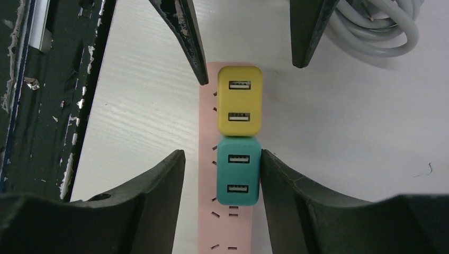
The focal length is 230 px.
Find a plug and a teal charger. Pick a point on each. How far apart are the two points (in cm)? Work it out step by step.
Plug: pixel (239, 91), depth: about 12.8 cm
Teal charger: pixel (239, 149), depth: about 13.1 cm
Difference across the image: about 3.3 cm
Depth difference = 13.1 - 12.8 = 0.3 cm
Straight-line distance = sqrt(difference across the image^2 + depth difference^2) = sqrt(3.3^2 + 0.3^2) = 3.3 cm
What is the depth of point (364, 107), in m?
0.20
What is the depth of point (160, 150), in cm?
21.0
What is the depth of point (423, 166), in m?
0.20
